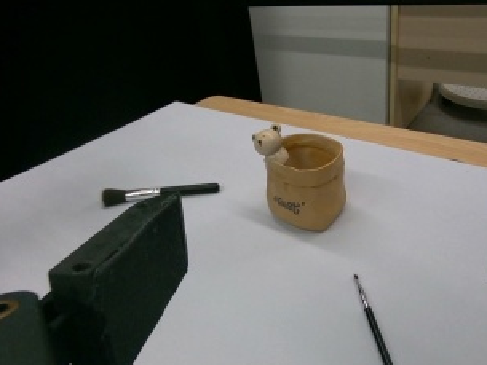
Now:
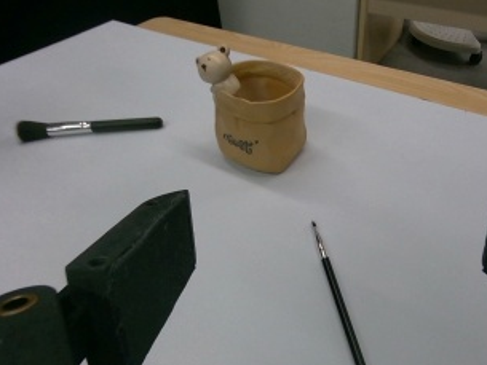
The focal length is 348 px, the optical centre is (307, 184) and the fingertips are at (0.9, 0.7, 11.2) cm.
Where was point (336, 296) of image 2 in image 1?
[379, 343]
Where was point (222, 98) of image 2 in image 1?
[274, 166]
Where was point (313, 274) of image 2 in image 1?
[356, 324]
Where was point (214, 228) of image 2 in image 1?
[265, 281]
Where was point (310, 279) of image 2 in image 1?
[352, 328]
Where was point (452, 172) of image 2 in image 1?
[484, 228]
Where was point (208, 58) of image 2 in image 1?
[263, 135]
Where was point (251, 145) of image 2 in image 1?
[298, 207]
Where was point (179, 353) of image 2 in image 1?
out of view
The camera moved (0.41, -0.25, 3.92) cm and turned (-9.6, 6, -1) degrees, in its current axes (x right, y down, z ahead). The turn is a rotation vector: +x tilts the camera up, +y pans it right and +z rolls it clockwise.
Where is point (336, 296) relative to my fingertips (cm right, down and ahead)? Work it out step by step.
In image 1: (379, 343)
Lens distortion: small
Without the rotation = (379, 343) rotated by (9.6, -6, 1) degrees = (336, 276)
Disparity in y = 276 − 296 = -20 px
Pixels from centre = 276 − 184 = 92 px
Depth = (focal length × move down − pixels from centre × move ahead) / disparity = (348 × (-0.25) − 92 × 3.92) / (-20) = (-87 − 360.64) / (-20) = -447.64 / (-20) = 22.4 cm
Right of the camera = (x − centre x) × depth / focal length = (336 − 307) × 22.4 / 348 = 1.9 cm
Down from the camera = (y − centre y) × depth / focal length = (296 − 184) × 22.4 / 348 = 7.2 cm
Offset = (right, down, depth) − fingertips = (1.9, 7.2, 22.4) − (0.9, 0.7, 11.2) = (1.0, 6.5, 11.2) cm
Is that point where the fingertips would close? no
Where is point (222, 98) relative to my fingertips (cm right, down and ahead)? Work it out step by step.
In image 1: (274, 166)
Lens distortion: small, but the shift is too small to rely on once the turn is undone
Depth ≈ 27.8 cm
Right of the camera = (x − centre x) × depth / focal length = (222 − 307) × 27.8 / 348 = -6.8 cm
Down from the camera = (y − centre y) × depth / focal length = (98 − 184) × 27.8 / 348 = -6.9 cm
Offset = (right, down, depth) − fingertips = (-6.8, -6.9, 27.8) − (0.9, 0.7, 11.2) = (-7.7, -7.6, 16.6) cm
Is that point where the fingertips would close? no
